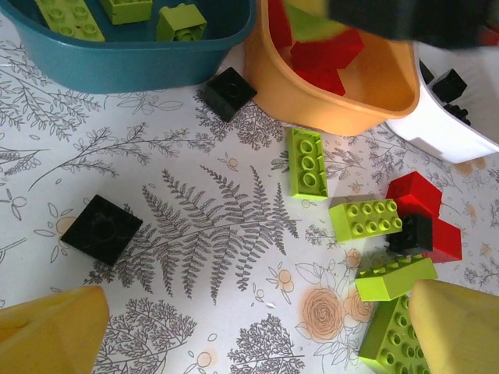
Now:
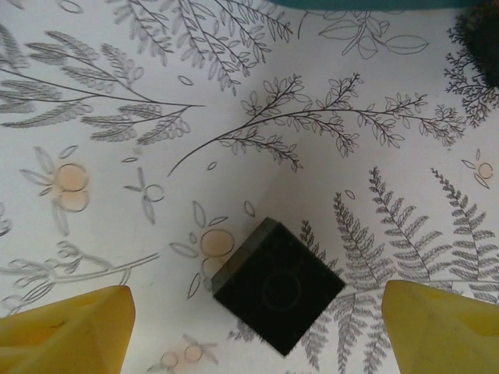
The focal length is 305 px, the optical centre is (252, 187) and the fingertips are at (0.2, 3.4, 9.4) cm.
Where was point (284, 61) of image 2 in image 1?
[97, 121]
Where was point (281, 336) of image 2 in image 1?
[107, 255]
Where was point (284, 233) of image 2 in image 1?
[101, 199]
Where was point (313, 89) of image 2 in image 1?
[118, 133]
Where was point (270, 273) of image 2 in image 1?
[96, 222]
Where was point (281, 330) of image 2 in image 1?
[107, 252]
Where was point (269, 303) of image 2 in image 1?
[97, 238]
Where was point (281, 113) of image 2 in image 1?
[99, 147]
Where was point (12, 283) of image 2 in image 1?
out of view
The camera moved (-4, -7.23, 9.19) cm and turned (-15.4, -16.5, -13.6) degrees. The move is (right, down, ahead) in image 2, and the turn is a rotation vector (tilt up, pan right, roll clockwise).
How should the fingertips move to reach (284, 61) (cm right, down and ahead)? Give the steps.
Match in image 1: (97, 121)
Lens distortion: small
With the camera's turn undone = (97, 121) rotated by (15.4, 16.5, 13.6) degrees = (214, 12)
Disparity in x = 214 − 284 = -70 px
Pixels from centre = 214 − 252 = -38 px
Depth = (focal length × move right − pixels from centre × move ahead) / disparity = (305 × (-4) − (-38) × 9.19) / (-70) = (-1220 − (-349.22)) / (-70) = -870.78 / (-70) = 12.4 cm
Right of the camera = (x − centre x) × depth / focal length = (284 − 252) × 12.4 / 305 = 1.3 cm
Down from the camera = (y − centre y) × depth / focal length = (61 − 187) × 12.4 / 305 = -5.1 cm
Offset = (right, down, depth) − fingertips = (1.3, -5.1, 12.4) − (0.2, 3.4, 9.4) = (1.1, -8.5, 3.0) cm
Would the fingertips close on that exact spot? no
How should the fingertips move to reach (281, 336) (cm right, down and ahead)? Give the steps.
Match in image 1: (107, 255)
Lens distortion: small
With the camera's turn undone = (107, 255) rotated by (15.4, 16.5, 13.6) degrees = (203, 147)
Disparity in y = 147 − 336 = -189 px
Pixels from centre = 147 − 187 = -40 px
Depth = (focal length × move down − pixels from centre × move ahead) / disparity = (305 × (-7.23) − (-40) × 9.19) / (-189) = (-2205.15 − (-367.6)) / (-189) = -1837.55 / (-189) = 9.7 cm
Right of the camera = (x − centre x) × depth / focal length = (281 − 252) × 9.7 / 305 = 0.9 cm
Down from the camera = (y − centre y) × depth / focal length = (336 − 187) × 9.7 / 305 = 4.7 cm
Offset = (right, down, depth) − fingertips = (0.9, 4.7, 9.7) − (0.2, 3.4, 9.4) = (0.7, 1.3, 0.3) cm
Would the fingertips close on that exact spot? maybe
